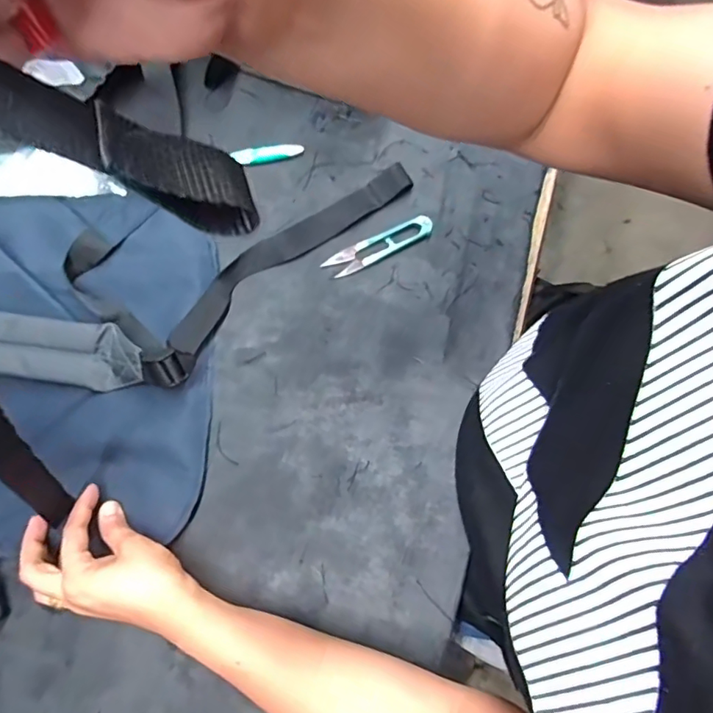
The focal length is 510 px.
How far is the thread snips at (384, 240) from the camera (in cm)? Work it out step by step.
Endpoints: (321, 268), (430, 218)
Actual size ≈ 10.8 cm
Size in pixels = √((430 - 321)² + (268 - 218)²) = 120 px
Distance = focal length · actual size / size in pixels = 510 · 10.8 / 120 = 45.9 cm
